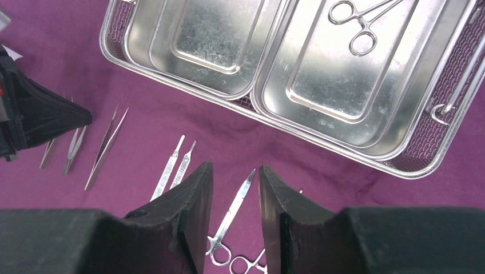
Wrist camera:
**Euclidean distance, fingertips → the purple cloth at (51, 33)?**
36.5 cm

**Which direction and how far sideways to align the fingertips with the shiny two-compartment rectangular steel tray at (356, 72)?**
13.4 cm to the right

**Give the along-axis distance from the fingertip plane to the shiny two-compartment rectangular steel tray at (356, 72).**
15.2 cm

